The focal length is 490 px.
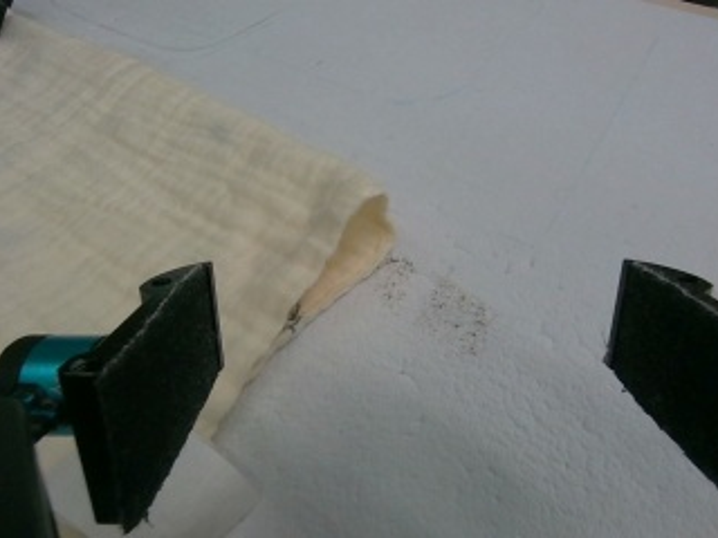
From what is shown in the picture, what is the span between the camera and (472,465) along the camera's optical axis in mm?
129

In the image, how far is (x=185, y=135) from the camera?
0.218 m

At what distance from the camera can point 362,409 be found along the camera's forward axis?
0.455 feet

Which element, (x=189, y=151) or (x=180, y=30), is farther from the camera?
(x=180, y=30)

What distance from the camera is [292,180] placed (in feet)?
0.629

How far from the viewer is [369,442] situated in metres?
0.133

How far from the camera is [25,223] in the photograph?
7.30 inches

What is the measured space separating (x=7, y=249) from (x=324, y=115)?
0.460 ft

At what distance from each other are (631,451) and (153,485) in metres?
0.121

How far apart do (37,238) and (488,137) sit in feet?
0.618

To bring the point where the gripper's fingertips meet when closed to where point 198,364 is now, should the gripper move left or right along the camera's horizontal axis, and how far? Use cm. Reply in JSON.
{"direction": "left", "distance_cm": 4.0}

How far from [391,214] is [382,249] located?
1.9 cm

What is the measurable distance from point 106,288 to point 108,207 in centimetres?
4.1

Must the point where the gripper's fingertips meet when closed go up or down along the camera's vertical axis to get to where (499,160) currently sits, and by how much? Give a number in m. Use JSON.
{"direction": "up", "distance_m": 0.054}

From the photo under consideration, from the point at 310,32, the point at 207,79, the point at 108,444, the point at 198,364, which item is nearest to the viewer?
the point at 108,444

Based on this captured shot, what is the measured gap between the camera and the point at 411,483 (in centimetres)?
12.6

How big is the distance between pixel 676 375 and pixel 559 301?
0.278ft

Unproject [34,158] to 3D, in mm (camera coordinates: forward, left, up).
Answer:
(211, 141, 48)

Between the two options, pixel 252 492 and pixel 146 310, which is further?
pixel 252 492

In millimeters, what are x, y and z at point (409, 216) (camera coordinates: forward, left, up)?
(188, -19, 20)

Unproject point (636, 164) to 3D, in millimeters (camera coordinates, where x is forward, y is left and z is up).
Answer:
(209, -120, 45)

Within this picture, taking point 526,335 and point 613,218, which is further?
point 613,218

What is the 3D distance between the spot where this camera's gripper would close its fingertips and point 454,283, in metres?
0.060

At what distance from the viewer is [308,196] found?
0.187m

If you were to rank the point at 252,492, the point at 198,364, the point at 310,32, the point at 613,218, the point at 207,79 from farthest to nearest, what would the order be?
the point at 310,32 > the point at 207,79 > the point at 613,218 > the point at 252,492 > the point at 198,364

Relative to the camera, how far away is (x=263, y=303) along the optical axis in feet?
0.530

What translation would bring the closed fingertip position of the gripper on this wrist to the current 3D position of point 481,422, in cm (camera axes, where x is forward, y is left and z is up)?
(2.4, -2.4, -3.7)
